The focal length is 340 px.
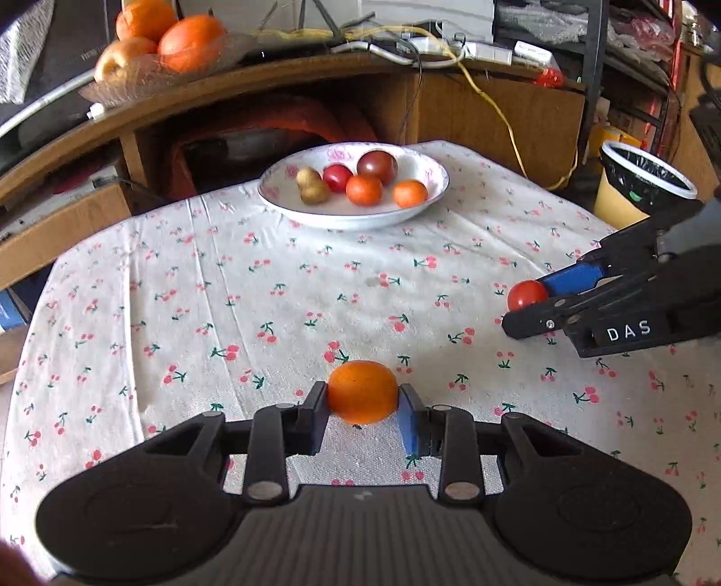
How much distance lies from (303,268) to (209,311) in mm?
78

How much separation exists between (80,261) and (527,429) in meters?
0.409

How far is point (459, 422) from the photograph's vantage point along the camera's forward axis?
0.092 m

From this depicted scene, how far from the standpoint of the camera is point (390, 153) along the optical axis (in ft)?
1.190

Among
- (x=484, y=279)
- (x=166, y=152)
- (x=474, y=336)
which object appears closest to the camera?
(x=474, y=336)

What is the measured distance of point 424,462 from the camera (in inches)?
5.81

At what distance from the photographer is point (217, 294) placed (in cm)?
23.3

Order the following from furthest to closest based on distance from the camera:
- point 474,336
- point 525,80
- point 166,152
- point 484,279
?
point 525,80 → point 166,152 → point 484,279 → point 474,336

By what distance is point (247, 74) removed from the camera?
0.305m

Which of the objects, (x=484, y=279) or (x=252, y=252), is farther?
(x=252, y=252)

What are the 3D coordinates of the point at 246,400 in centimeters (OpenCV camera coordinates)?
(-6.2, 4.8, 17.1)

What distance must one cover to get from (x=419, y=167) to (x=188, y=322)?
27.8cm

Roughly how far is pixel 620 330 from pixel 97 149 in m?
0.600

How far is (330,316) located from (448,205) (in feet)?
0.619

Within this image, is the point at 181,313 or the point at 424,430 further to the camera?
the point at 181,313

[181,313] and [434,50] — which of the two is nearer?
[181,313]

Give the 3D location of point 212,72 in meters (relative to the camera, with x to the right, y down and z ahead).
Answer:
(-0.182, -0.292, 0.304)

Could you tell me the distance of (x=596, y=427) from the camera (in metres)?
0.150

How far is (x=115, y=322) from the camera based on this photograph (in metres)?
0.209

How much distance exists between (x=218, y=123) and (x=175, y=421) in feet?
1.428

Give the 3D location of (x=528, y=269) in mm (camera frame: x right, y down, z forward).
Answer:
(137, -35, 250)

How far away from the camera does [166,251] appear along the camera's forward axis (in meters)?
0.274

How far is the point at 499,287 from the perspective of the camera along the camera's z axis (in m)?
0.236
